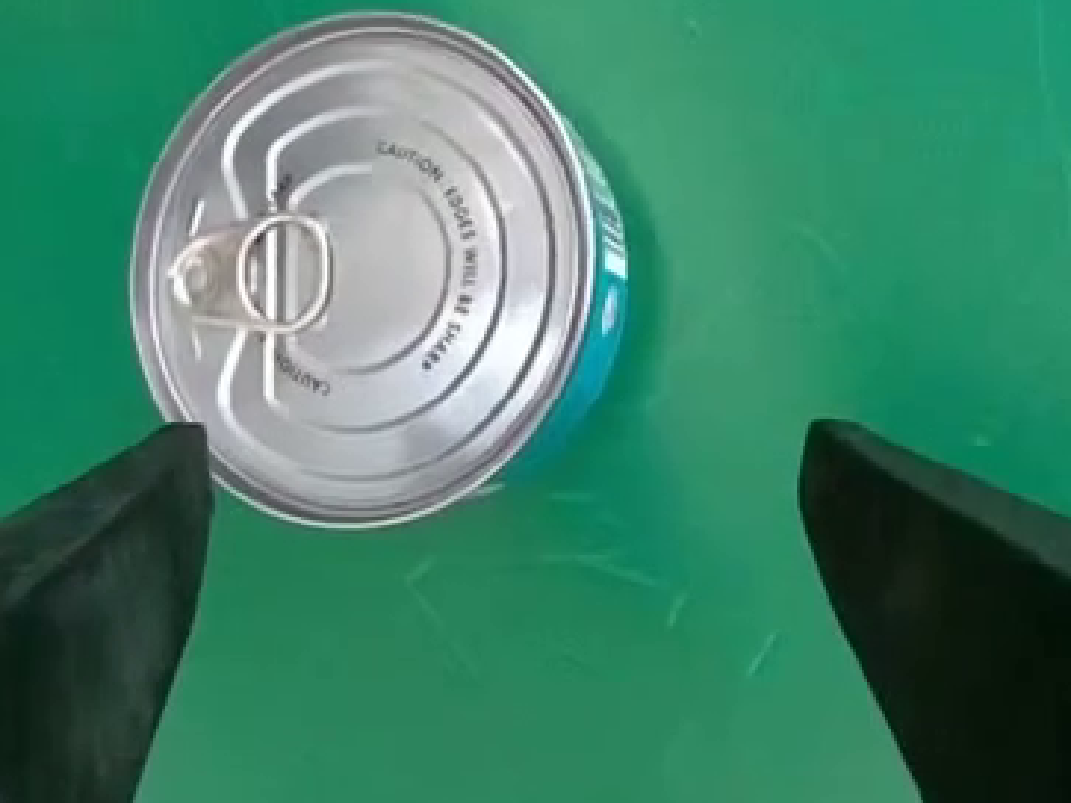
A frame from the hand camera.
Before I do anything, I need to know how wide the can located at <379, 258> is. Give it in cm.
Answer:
About 8.9 centimeters
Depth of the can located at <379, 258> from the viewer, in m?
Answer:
About 0.165 meters
